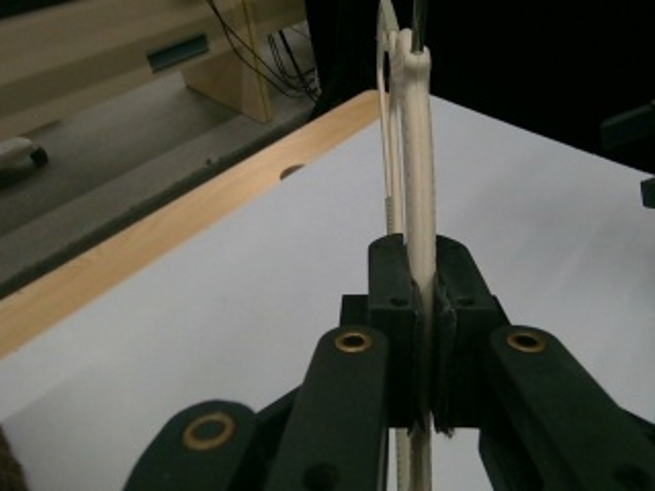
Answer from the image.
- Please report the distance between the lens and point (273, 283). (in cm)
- approx. 43.9 cm
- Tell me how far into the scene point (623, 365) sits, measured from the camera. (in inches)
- approx. 13.4 in
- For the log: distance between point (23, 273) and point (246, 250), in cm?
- approx. 119.5 cm
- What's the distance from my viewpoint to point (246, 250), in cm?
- approx. 47.4 cm
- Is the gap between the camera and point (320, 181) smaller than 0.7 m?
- yep
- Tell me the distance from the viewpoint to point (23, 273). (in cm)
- approx. 136.6 cm
